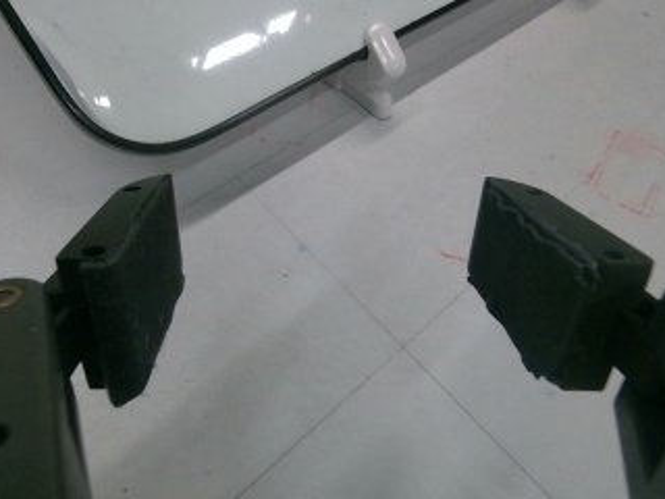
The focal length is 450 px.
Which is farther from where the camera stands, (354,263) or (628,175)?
(628,175)

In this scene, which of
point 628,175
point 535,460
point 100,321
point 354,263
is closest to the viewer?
point 100,321

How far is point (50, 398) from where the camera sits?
0.06 m

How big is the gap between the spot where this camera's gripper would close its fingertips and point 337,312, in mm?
53

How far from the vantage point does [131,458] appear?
0.12 m

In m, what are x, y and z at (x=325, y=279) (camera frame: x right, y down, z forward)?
(-0.003, 0.011, 0.160)

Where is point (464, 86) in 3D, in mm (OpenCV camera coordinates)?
(63, -79, 223)

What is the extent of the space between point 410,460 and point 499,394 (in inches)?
1.42

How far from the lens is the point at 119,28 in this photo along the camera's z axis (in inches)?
5.38

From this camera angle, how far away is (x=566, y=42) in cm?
25.1

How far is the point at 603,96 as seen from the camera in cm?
22.9

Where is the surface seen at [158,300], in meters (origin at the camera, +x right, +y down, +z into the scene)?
(-0.037, 0.011, 0.093)

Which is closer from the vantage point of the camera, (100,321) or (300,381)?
(100,321)

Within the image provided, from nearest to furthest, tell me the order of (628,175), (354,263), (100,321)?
(100,321), (354,263), (628,175)

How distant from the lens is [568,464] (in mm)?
136

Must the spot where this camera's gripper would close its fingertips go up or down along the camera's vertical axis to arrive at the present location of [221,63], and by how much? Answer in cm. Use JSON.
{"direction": "up", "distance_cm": 6.0}

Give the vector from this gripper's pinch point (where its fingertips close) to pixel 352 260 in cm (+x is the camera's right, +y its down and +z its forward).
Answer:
(1.0, 0.9, 5.7)

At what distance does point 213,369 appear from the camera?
138 millimetres

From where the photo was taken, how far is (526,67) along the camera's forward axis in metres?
0.24

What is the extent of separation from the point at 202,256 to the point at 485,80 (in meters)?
0.16

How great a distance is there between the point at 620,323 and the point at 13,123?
0.23m

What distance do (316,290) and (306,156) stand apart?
0.06 meters

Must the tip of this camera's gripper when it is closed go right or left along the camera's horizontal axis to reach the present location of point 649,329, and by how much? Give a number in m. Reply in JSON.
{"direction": "right", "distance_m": 0.054}

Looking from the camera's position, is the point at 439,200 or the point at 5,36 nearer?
the point at 439,200

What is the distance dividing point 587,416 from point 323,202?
11.3 cm

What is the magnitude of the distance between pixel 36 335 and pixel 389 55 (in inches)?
6.44

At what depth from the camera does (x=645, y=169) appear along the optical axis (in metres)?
0.20
